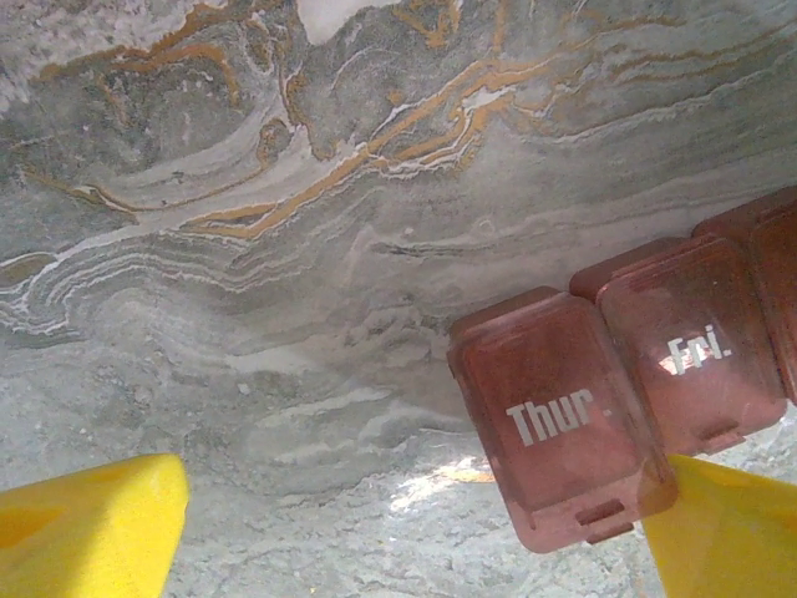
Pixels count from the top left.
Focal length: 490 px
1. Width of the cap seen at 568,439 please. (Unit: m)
around 0.030 m
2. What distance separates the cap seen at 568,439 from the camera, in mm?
around 92 mm
